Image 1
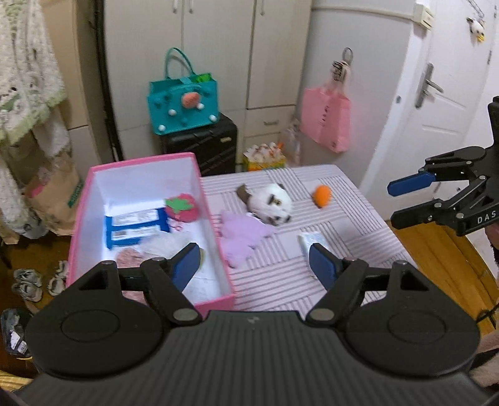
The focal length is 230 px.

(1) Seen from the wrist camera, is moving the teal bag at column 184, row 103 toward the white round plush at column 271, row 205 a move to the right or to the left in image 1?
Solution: right
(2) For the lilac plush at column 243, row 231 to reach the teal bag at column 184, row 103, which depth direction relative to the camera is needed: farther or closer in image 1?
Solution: farther
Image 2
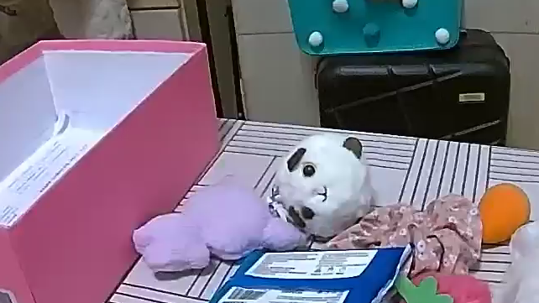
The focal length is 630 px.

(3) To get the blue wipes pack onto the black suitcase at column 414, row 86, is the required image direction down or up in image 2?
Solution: up
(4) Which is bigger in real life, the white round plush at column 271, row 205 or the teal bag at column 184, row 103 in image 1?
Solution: teal bag
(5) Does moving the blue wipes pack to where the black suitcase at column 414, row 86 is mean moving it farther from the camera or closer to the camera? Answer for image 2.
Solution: farther
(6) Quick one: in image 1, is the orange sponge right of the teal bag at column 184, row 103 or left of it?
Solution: right
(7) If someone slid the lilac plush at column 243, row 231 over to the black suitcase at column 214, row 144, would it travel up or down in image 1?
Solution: up
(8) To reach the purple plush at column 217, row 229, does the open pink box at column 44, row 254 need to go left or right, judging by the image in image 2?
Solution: right
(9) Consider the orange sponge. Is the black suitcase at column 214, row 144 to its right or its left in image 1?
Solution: left
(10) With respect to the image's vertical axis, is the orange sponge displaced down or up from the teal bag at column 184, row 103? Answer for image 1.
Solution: down
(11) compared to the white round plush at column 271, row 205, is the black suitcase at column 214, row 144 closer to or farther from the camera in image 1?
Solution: farther
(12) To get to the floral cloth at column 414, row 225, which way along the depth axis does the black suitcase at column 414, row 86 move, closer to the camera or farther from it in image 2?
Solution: closer
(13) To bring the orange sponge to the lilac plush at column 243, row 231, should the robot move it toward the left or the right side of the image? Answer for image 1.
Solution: left
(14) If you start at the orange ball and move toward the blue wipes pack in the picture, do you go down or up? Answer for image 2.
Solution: down
